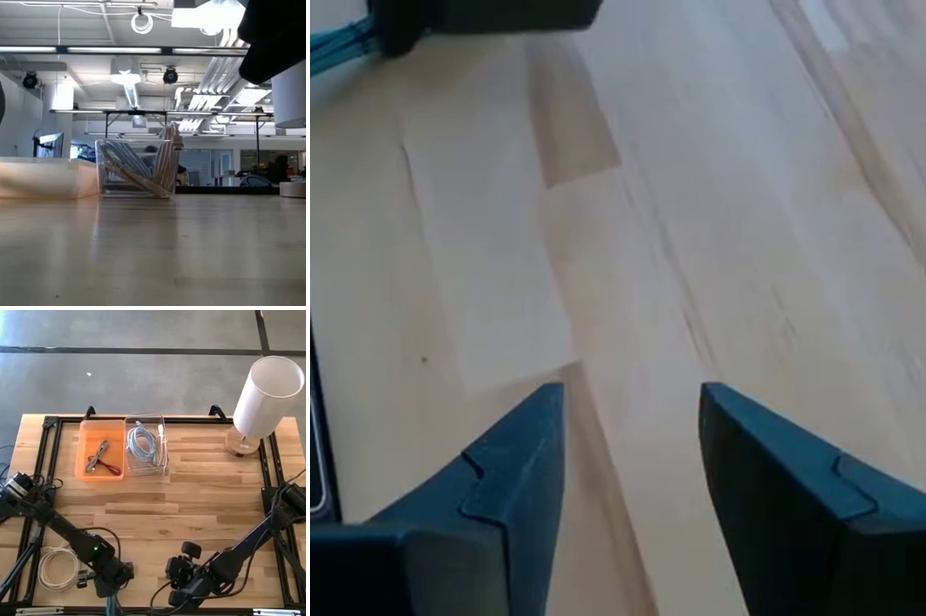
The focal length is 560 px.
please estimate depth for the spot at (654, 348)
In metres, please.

0.200

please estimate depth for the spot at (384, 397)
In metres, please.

0.200

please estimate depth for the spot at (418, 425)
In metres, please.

0.197

